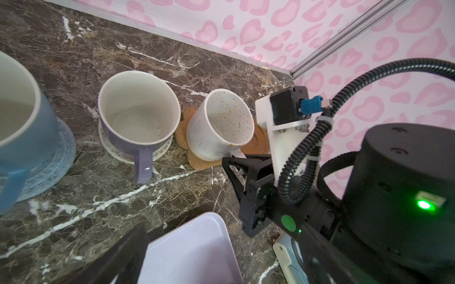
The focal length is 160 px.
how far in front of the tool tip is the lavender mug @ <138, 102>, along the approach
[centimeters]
18.1 cm
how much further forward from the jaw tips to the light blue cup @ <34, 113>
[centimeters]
5.9 cm
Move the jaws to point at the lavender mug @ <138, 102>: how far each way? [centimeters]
12.3 cm to the left, then 3.0 cm up
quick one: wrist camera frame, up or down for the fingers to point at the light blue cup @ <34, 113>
up
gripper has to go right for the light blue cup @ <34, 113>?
no
